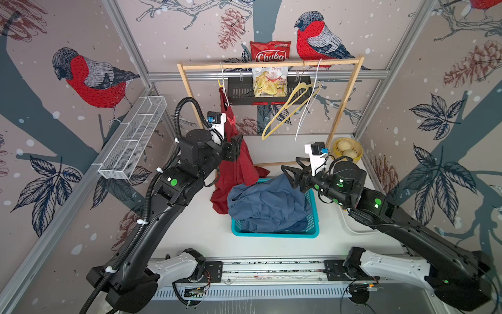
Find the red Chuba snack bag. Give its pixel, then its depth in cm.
(269, 51), 86.5 cm
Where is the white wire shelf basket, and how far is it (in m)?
(119, 162), 0.710 m
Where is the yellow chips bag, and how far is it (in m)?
(267, 82), 0.871 m
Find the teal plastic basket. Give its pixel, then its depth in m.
(312, 229), 0.789 m
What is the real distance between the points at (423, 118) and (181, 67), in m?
0.951
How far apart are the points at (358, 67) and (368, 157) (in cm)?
70.5
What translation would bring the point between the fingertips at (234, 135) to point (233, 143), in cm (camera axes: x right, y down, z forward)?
0.9, 3.1, -9.8
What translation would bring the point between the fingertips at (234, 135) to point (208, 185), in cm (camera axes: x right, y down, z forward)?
-6.1, 14.8, -9.9
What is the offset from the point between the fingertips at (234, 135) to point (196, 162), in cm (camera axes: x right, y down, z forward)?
-6.5, 7.8, -19.1
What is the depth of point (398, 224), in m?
0.430
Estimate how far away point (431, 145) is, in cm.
73.6
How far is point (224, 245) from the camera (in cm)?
82.9
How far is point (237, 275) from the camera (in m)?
0.745
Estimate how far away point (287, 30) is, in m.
0.834
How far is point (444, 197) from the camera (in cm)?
70.6
